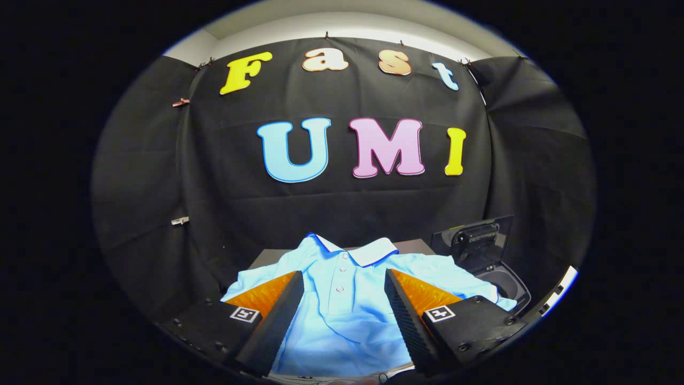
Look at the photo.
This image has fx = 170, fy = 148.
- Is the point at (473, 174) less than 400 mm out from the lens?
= nope
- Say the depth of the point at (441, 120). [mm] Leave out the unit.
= 741
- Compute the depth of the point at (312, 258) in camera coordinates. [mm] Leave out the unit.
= 285
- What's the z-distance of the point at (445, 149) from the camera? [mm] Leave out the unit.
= 776
